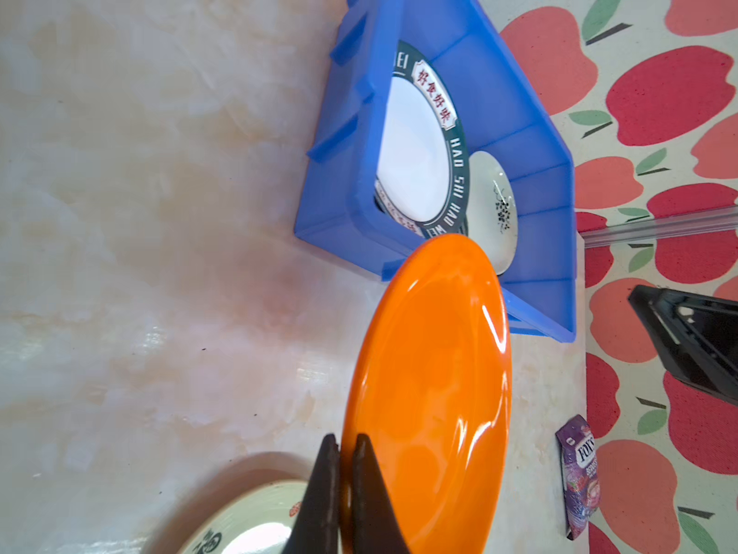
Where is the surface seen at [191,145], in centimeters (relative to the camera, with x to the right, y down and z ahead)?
(-11.9, -8.2, 19.6)

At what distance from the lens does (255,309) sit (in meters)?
0.219

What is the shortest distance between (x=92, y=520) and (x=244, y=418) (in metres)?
0.085

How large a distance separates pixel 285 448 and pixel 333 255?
14.7 cm

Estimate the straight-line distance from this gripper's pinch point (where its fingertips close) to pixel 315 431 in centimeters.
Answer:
16.9

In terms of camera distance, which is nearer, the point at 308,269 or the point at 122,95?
the point at 122,95

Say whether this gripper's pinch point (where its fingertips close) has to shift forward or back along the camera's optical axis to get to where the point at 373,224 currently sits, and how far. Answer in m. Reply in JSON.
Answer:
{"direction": "forward", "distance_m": 0.075}

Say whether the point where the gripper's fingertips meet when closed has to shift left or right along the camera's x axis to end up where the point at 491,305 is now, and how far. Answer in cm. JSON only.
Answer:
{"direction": "right", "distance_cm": 7.7}

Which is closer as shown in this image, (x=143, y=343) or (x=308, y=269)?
(x=143, y=343)

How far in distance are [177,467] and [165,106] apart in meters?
0.210

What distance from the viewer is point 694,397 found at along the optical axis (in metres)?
0.668

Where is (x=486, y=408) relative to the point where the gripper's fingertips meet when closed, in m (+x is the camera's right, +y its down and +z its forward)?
(0.075, 0.022, 0.092)

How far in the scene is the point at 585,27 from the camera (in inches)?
16.61

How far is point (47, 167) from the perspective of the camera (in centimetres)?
14.7

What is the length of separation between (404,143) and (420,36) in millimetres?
99

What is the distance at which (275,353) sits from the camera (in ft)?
0.744

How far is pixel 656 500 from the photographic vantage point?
66.1cm

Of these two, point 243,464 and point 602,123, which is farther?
point 602,123

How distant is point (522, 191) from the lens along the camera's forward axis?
48.0 centimetres

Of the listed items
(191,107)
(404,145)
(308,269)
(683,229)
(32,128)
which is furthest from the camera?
(683,229)

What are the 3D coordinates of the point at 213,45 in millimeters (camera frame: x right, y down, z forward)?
(-112, -156, 211)

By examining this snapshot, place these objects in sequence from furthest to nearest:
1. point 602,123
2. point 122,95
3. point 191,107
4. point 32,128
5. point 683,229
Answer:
1. point 683,229
2. point 602,123
3. point 191,107
4. point 122,95
5. point 32,128

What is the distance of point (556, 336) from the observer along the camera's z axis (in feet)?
1.171

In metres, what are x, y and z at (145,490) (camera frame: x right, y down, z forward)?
(-0.126, 0.112, 0.167)

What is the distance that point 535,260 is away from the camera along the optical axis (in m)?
0.441

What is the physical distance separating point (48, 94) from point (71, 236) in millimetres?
71

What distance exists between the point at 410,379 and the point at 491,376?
2.72 inches
